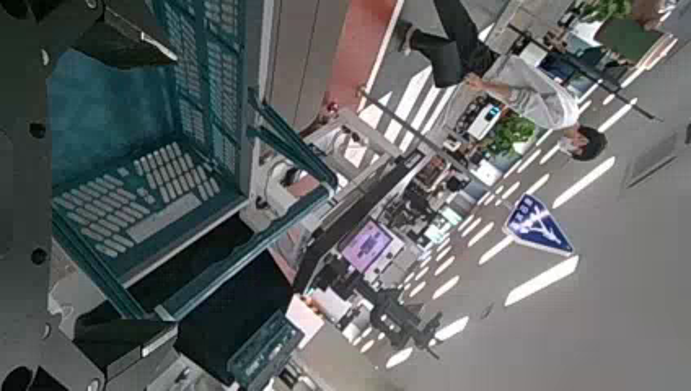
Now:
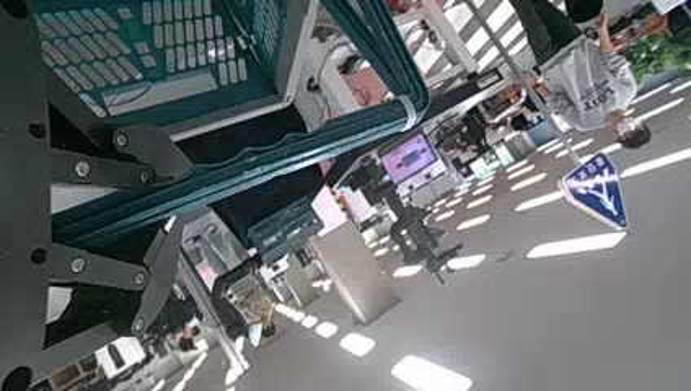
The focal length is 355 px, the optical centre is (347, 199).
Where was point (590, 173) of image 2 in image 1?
[525, 213]
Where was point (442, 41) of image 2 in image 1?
[364, 138]
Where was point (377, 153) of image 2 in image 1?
[336, 249]
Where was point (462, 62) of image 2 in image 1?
[386, 151]
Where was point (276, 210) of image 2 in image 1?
[252, 334]
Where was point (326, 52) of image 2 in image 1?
[267, 172]
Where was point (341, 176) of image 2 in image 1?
[308, 280]
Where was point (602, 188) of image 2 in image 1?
[539, 223]
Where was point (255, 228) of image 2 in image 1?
[234, 359]
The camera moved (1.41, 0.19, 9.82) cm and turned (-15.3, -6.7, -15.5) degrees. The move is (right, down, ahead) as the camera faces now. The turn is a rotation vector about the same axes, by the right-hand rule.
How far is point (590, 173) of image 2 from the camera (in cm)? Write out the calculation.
Match in image 1: (525, 213)
Lens distortion: small
With the camera's turn undone = (525, 213) rotated by (15.3, 6.7, 15.5) degrees = (584, 173)
Disparity in x = 584 - 590 = -6 px, too small to triangulate
Depth by eye ≈ 238.2 cm
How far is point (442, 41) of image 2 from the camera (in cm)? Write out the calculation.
Match in image 1: (364, 138)
Lens distortion: small
With the camera's turn undone = (364, 138) rotated by (15.3, 6.7, 15.5) degrees = (440, 46)
Disparity in y = 46 - 41 = 5 px, too small to triangulate
Depth by eye ≈ 231.0 cm
